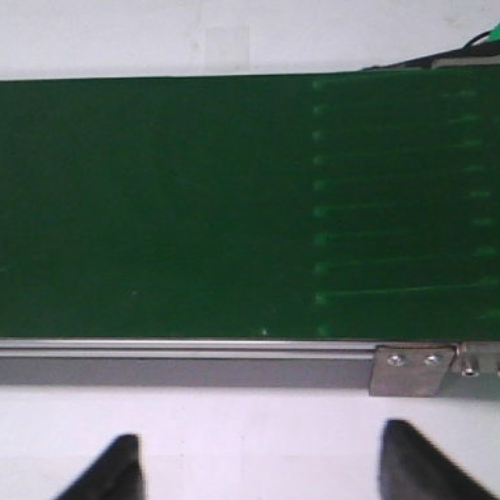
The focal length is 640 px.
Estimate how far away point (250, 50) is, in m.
0.443
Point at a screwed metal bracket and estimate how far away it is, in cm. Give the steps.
Location: (414, 369)
Edges: (372, 371), (448, 371)
Size in the image = 448 - 372 = 76 px
Actual size: about 3.4 cm
Depth = focal length * actual size / size in the image = 640 * 3.4 / 76 = 28.6 cm
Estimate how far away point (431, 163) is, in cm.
31.2
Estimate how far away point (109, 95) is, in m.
0.343
